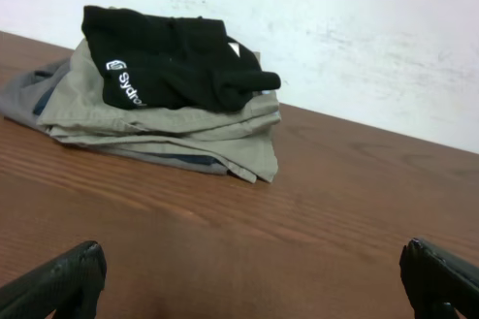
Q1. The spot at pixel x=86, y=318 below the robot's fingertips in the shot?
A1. Yes.

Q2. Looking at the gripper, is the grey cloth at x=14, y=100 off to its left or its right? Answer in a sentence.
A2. In the photo, the grey cloth at x=14, y=100 is found to the left of the gripper.

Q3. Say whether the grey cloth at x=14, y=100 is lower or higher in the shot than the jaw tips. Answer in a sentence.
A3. The grey cloth at x=14, y=100 is higher in the shot.

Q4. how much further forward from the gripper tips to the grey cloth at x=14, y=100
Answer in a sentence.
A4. The gripper's remaining advance to be level with the grey cloth at x=14, y=100 is 0.284 m.

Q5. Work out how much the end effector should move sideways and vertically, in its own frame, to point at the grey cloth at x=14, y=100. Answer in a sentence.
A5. To line the gripper up with the grey cloth at x=14, y=100 in its own frame, it should move 0.286 m to the left and 0.043 m down.

